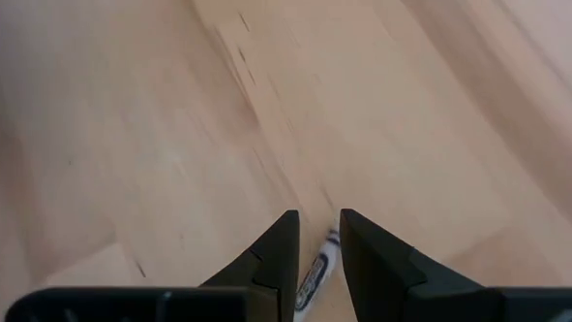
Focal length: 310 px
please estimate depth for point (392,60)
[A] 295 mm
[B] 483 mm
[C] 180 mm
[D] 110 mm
C

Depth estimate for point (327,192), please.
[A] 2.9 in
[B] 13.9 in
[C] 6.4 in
C

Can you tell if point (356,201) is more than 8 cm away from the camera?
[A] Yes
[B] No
A

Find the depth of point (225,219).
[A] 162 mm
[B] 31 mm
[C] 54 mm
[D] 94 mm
A

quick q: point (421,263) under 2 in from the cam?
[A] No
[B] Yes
A

